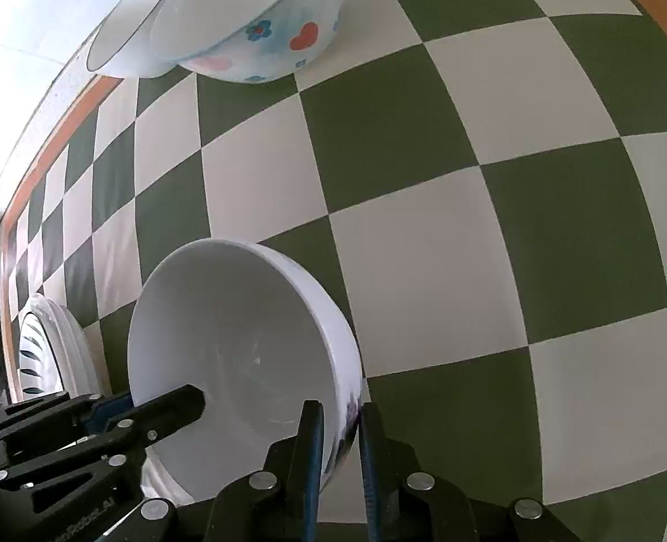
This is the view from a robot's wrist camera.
Which is more close to camera, the flower-and-heart patterned bowl at (273, 19) or the plain white bowl at (226, 327)?
Answer:
The flower-and-heart patterned bowl
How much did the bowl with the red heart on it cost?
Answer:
I can't tell the price of that bowl from a photo.
Find which of the point at (564, 251) and the point at (264, 409) lies farther from the camera.
Answer:
The point at (264, 409)
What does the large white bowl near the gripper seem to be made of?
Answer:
It looks like it is made of glazed ceramic.
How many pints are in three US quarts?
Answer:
There are six US pints in three US quarts.
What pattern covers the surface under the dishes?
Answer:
green and off-white checks
